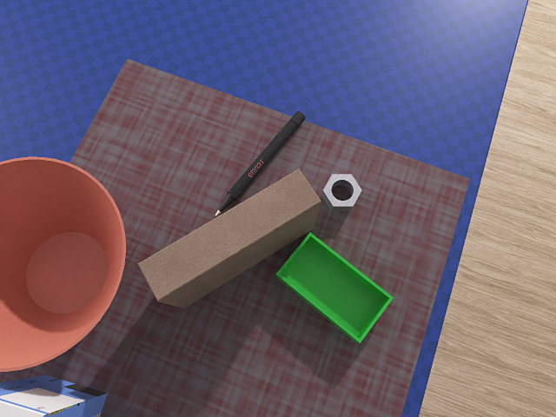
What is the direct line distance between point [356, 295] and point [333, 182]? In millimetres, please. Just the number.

108

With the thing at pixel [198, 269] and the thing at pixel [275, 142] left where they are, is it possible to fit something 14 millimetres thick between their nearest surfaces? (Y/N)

Y

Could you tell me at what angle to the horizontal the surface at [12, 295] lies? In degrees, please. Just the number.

61

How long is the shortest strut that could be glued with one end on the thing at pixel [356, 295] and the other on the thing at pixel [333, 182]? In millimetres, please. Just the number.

34

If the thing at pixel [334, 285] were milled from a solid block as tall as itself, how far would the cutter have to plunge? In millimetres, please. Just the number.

20

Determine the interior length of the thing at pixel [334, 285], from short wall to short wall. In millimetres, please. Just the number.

88

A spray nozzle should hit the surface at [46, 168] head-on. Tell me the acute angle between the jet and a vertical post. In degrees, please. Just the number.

66

